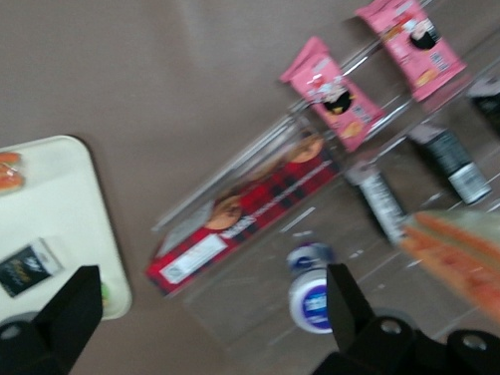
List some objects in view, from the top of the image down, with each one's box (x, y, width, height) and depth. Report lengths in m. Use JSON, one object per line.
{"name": "pink snack packet", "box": [280, 37, 104, 115], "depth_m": 0.416}
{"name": "black small box", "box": [407, 123, 84, 81], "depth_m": 0.338}
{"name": "red plaid cookie box", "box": [146, 135, 194, 159], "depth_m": 0.392}
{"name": "black small box", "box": [346, 162, 61, 82], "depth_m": 0.351}
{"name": "white blue bottle", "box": [287, 242, 47, 92], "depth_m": 0.381}

